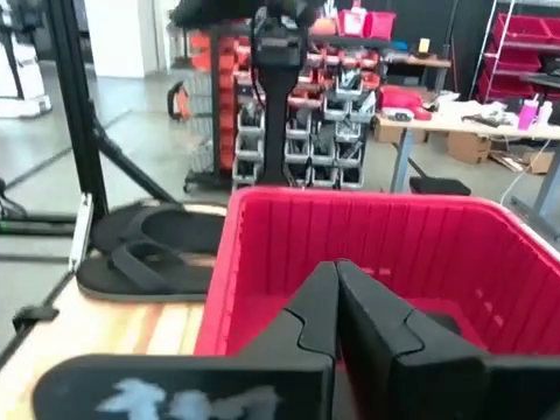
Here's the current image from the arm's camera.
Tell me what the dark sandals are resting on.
They are on the wooden tabletop.
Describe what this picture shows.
A robot gripper's view of a workshop, with a bright pinkish-red bin and dark sandals on a wooden tabletop in front, and racks of small bins and a cluttered table behind.
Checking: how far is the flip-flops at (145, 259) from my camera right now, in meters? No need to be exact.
0.7 m.
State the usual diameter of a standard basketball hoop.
18 inches (about 46 cm)
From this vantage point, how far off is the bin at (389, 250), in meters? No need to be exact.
0.6 m.
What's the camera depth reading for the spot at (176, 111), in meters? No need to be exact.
4.3 m.
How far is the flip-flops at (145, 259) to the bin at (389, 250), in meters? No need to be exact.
0.4 m.
